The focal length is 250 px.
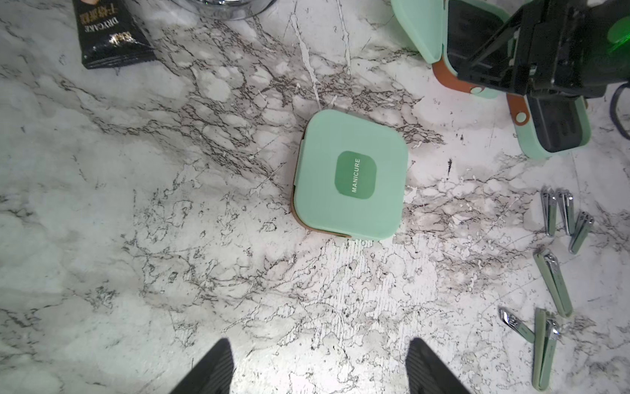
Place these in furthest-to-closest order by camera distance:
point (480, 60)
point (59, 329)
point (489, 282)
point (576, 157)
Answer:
1. point (576, 157)
2. point (489, 282)
3. point (480, 60)
4. point (59, 329)

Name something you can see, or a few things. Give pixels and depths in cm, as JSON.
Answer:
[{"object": "closed mint case", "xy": [350, 175], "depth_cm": 22.7}, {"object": "desk", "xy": [105, 252], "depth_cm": 19.8}]

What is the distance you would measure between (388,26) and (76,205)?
350 millimetres

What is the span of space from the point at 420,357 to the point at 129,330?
0.222 metres

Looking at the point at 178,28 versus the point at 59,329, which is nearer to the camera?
the point at 59,329

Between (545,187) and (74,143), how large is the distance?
0.509 m

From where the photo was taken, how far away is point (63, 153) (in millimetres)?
201

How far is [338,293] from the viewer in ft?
0.784

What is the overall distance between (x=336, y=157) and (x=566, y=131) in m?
0.325

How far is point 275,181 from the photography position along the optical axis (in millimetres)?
239

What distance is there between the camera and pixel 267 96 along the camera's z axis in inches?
9.82

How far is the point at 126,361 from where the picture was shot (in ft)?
0.624

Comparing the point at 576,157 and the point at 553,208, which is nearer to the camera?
the point at 553,208

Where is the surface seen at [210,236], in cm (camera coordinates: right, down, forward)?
(-9.2, 3.3, 21.8)

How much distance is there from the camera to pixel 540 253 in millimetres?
300

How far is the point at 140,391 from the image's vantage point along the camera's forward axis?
18.9 cm

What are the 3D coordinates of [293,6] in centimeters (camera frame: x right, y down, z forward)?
(-2.3, -18.6, 27.1)

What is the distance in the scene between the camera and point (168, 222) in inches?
8.34
